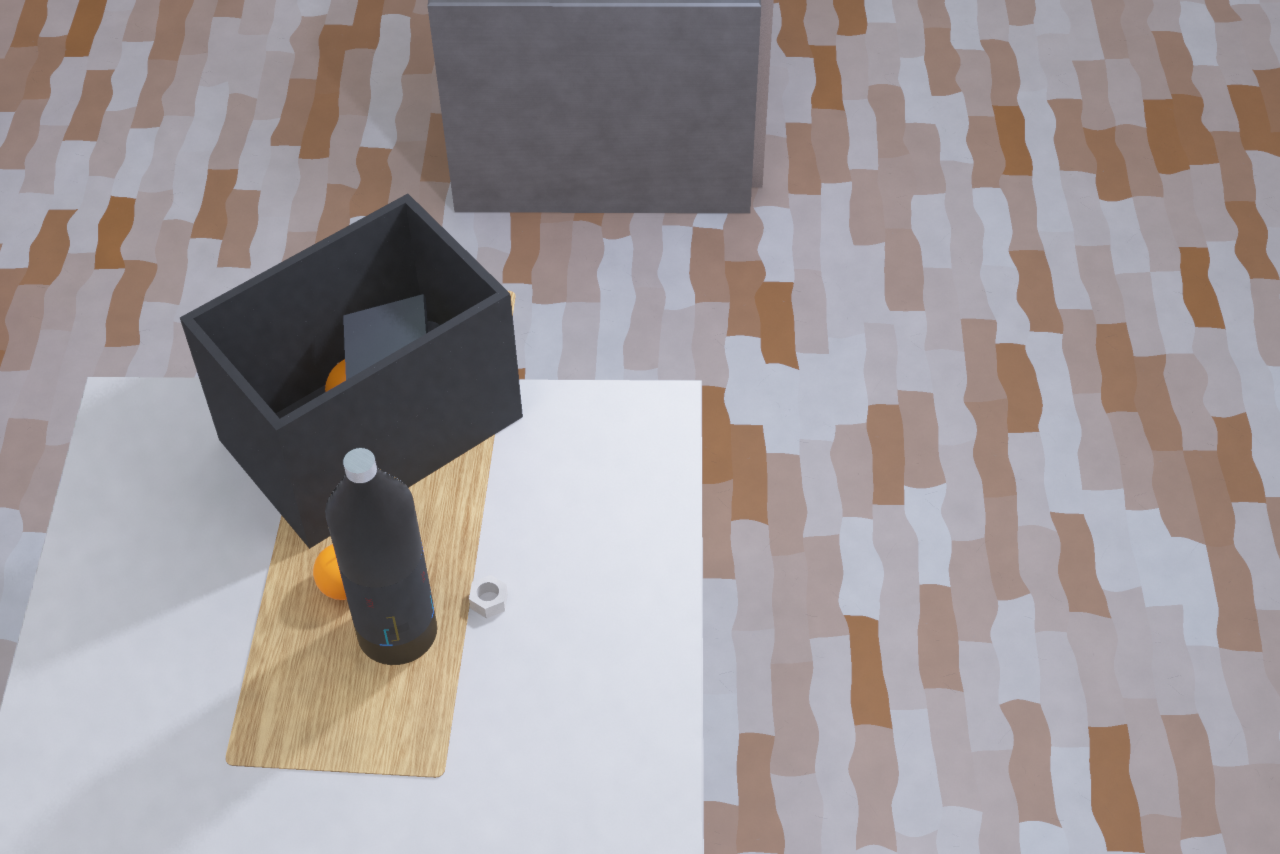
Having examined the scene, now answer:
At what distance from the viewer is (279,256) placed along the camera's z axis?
10.870 feet

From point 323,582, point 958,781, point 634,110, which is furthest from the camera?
point 634,110

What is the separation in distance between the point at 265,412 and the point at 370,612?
236mm

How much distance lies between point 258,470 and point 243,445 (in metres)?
0.033

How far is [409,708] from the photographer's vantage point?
1.916 metres

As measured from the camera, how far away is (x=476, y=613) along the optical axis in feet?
6.530

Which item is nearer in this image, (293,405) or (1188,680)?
(293,405)

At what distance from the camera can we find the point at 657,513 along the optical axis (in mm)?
2070

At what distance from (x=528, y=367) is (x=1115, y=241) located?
1105 millimetres

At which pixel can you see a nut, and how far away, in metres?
(486, 587), 1.999 metres

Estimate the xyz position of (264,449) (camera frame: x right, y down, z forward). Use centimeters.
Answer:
(-40.8, 2.4, 196.2)

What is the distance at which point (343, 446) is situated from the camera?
1.960 meters

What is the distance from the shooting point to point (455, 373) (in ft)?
6.591

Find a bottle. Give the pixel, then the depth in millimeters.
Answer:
[381, 561], 1791 millimeters

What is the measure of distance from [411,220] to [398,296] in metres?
0.121

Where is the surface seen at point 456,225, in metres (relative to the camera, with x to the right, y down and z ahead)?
(-0.341, -0.375, 3.356)

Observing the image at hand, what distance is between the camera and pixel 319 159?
11.377ft

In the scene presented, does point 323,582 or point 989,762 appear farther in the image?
point 989,762

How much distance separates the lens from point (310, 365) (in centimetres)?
214.3
